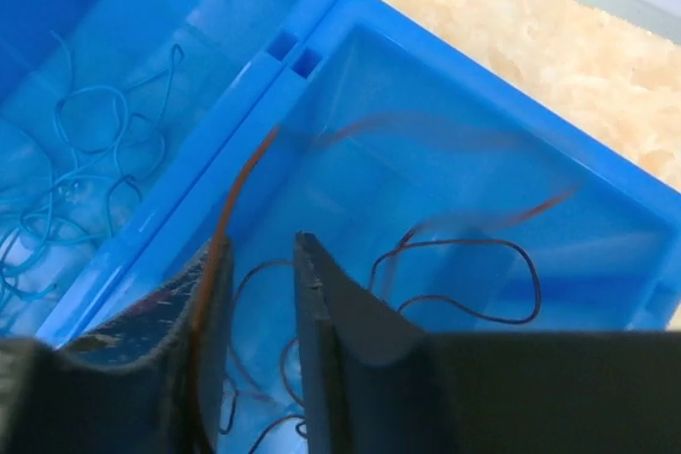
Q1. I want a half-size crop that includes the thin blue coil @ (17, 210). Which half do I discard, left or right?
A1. Right.

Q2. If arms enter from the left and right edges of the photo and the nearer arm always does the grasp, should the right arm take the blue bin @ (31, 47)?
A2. No.

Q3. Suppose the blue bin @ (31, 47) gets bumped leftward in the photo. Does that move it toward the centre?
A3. No.

